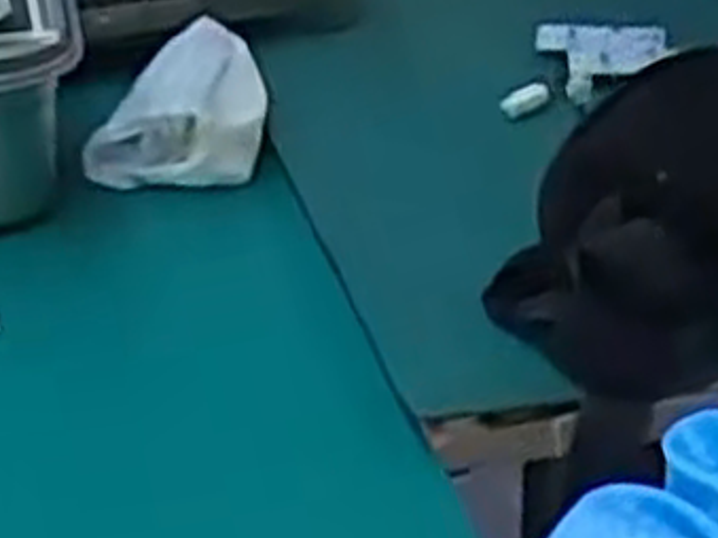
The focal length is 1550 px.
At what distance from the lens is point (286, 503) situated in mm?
772

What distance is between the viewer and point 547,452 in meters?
0.56

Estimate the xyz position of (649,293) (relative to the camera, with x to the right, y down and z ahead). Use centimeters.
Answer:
(10.1, 0.9, 55.3)

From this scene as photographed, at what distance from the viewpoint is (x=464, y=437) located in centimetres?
54.9

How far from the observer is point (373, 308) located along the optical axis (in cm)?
105.7

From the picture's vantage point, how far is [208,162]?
0.72 metres

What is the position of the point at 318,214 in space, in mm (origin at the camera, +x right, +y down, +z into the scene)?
(-26, -35, 998)

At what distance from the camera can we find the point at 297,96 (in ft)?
3.03

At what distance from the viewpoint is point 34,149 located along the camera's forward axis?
71.1cm

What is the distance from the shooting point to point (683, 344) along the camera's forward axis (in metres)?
0.56

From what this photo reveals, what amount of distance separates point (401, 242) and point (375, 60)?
0.474 ft

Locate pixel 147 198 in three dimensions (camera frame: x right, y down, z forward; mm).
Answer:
(-100, -34, 730)

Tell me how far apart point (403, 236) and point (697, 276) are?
485 mm

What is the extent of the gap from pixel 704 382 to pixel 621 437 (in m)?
0.04

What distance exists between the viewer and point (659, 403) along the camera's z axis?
55.8 cm
